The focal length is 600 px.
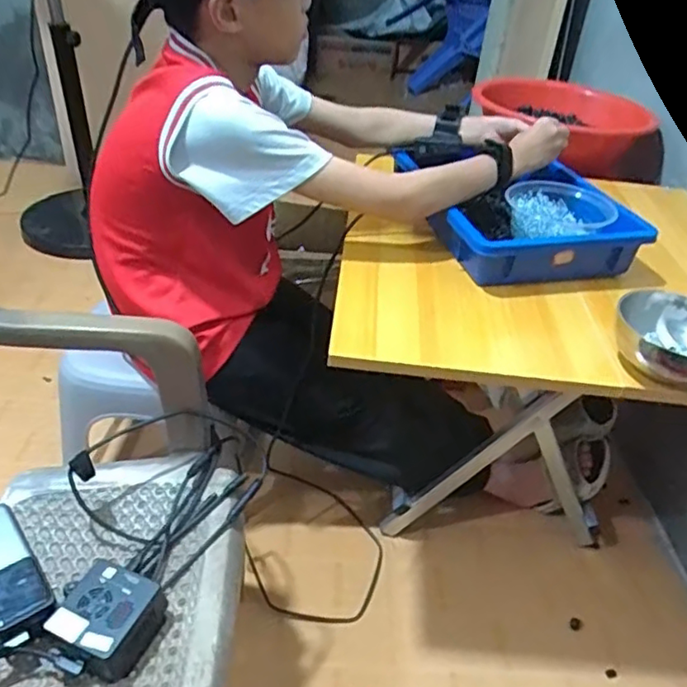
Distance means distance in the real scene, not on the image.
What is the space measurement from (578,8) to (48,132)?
1.660 metres

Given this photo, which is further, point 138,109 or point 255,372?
point 255,372

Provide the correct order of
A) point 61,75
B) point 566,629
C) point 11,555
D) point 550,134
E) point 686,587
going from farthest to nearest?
point 61,75 > point 686,587 > point 566,629 > point 550,134 > point 11,555

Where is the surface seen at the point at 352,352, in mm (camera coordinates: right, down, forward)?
(9, 9, 610)

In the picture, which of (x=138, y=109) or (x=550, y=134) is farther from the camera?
(x=550, y=134)

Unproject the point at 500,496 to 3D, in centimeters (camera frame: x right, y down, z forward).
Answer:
(28.3, 27.6, 108.9)

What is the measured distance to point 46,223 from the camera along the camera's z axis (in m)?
1.702

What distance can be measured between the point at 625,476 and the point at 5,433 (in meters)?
1.172

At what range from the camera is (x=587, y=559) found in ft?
3.380

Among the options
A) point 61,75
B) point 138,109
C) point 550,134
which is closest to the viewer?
point 138,109

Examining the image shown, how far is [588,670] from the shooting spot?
88.3 centimetres

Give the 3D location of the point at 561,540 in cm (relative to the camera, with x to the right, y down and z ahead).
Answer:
(37.8, 34.2, 105.1)

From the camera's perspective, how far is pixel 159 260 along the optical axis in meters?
0.786

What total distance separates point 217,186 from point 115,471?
349 millimetres

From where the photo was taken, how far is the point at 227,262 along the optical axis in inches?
32.98

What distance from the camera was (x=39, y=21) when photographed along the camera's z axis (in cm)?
141.1

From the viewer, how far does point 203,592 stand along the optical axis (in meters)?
0.599

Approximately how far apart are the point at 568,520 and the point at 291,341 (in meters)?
0.602

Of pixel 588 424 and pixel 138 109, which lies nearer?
pixel 138 109

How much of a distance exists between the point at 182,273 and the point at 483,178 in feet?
1.349

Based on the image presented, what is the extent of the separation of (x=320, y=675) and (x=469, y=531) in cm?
36.7

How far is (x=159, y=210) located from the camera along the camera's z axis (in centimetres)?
75.0

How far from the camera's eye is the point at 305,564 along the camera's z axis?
3.243 feet
